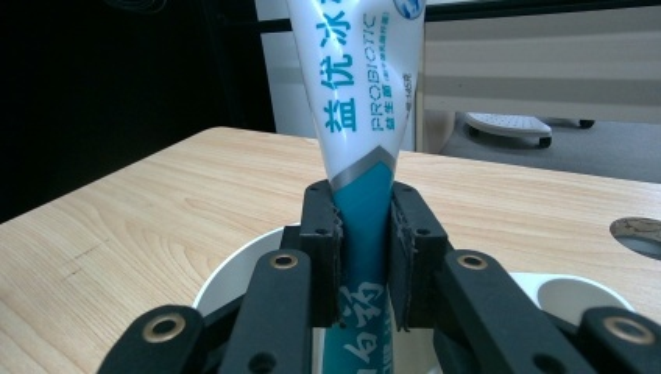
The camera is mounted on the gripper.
Input: In three-dimensional space, how far apart are the point at column 141, row 41 and the toothpaste tube at column 360, row 102?
1) 277 centimeters
2) 138 centimeters
3) 69 centimeters
Output: 2)
Input: how far away is the toothpaste tube at column 360, row 102 from the camera in this shot
1) 19 centimeters
2) 9 centimeters
3) 4 centimeters
Output: 2)
Input: Range to the point at column 527, row 38?
1) 109 centimeters
2) 161 centimeters
Output: 1)
Input: As seen in the photo, which lies farther from the camera: the point at column 376, row 359 or the point at column 130, row 114?
1) the point at column 130, row 114
2) the point at column 376, row 359
Output: 1)
Input: Would the point at column 466, row 240 be farther from the viewpoint than the point at column 145, row 84?
1) Yes
2) No
Output: 2)
Input: Let me check the distance from the point at column 466, row 240 to the point at column 527, row 38.
1) 172 centimeters
2) 113 centimeters
Output: 2)
Input: Please verify whether the lens is less than 52 centimeters from the point at column 505, row 45.
1) Yes
2) No
Output: 2)
